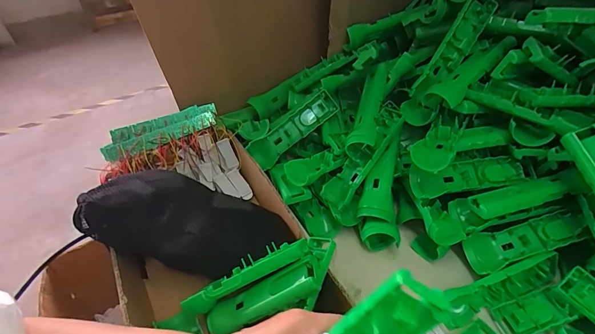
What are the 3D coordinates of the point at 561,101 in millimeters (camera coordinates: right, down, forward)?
(303, -75, 408)

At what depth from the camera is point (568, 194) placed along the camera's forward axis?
423 millimetres

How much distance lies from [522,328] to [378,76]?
36.7 centimetres

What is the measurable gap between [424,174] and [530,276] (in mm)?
176

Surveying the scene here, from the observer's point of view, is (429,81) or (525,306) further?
(429,81)

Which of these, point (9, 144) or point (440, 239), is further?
point (9, 144)

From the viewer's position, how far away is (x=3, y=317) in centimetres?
24.2

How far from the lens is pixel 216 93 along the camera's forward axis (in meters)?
0.80

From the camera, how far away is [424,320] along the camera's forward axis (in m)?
0.22

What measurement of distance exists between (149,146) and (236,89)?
1.070ft

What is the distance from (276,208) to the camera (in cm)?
48.9

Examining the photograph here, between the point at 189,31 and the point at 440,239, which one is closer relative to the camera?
the point at 440,239

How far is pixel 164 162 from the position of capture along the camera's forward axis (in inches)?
20.99

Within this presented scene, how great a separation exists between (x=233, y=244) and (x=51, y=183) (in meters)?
1.17

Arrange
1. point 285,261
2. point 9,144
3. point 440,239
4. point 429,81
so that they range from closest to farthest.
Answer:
point 285,261
point 440,239
point 429,81
point 9,144

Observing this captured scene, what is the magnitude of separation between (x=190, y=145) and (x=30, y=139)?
1126 millimetres

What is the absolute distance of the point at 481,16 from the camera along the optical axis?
0.46 metres

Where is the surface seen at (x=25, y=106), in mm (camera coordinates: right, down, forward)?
(-1034, -232, 1352)

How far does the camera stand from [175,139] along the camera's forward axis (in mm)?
541

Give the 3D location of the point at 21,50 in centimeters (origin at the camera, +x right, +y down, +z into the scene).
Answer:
(-102.1, -43.2, 131.2)

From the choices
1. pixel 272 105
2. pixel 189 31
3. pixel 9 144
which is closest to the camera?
pixel 189 31

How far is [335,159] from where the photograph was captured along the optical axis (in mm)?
524

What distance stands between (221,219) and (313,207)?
145mm
